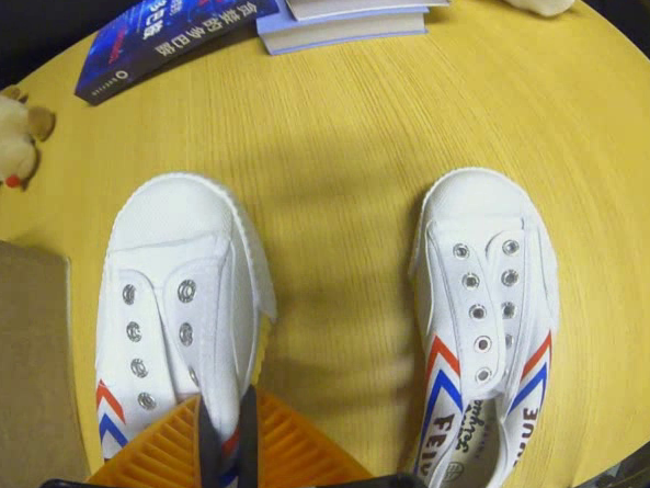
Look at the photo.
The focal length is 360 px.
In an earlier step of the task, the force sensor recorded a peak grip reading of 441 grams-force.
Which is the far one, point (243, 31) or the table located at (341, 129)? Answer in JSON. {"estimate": "point (243, 31)"}
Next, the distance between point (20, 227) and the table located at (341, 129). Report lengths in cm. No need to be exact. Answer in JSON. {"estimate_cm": 41}
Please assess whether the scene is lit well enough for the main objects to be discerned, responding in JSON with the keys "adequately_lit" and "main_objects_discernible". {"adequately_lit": true, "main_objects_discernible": true}
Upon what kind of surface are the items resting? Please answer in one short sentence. The items are resting on a yellowish surface with a wood-grain appearance.
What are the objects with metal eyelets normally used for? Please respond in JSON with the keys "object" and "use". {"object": "shoes", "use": "worn on the feet for walking and protection"}
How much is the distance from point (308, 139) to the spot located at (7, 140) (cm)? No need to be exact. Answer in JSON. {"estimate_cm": 41}
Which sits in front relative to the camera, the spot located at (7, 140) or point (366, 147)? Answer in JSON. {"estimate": "point (366, 147)"}
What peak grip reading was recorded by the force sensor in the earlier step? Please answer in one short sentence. The peak grip reading recorded was 441 grams-force.
